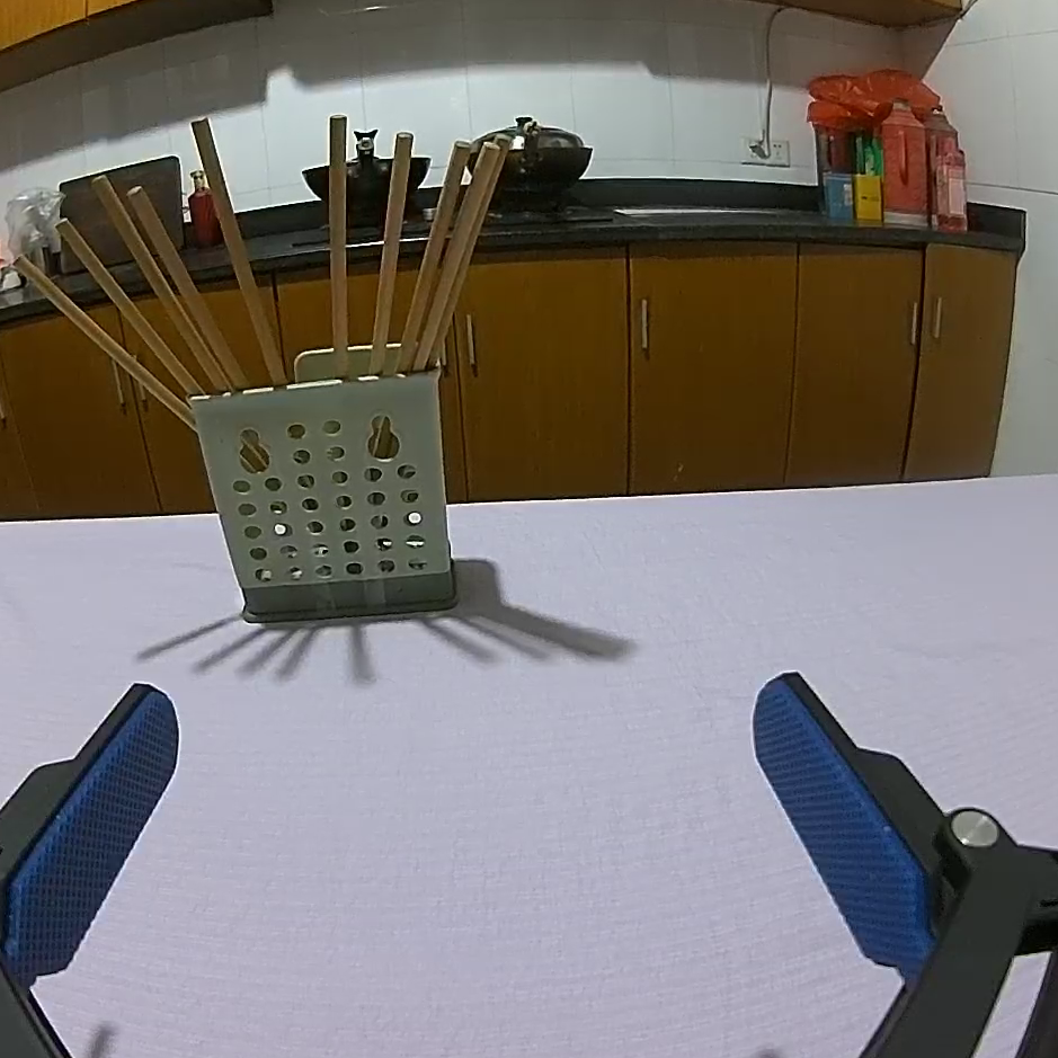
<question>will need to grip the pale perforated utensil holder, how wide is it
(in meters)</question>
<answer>0.127</answer>
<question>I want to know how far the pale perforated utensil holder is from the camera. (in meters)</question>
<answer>0.362</answer>
